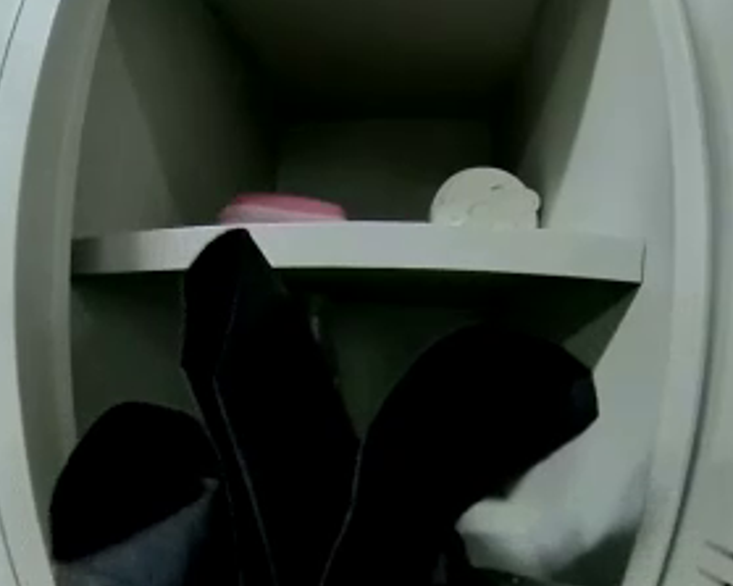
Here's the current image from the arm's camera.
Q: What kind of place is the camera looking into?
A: A pale cabinet with a shelf
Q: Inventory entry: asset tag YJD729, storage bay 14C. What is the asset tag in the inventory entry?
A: YJD729
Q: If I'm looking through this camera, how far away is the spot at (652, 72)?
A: 6.1 in.
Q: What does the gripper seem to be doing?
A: It seems to be reaching into a storage space to pick up or place an item.
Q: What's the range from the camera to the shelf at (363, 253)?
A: 6.7 in.
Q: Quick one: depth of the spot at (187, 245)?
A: 7.1 in.
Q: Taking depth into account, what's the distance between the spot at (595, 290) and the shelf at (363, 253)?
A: 5.2 in.
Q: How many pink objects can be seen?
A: One
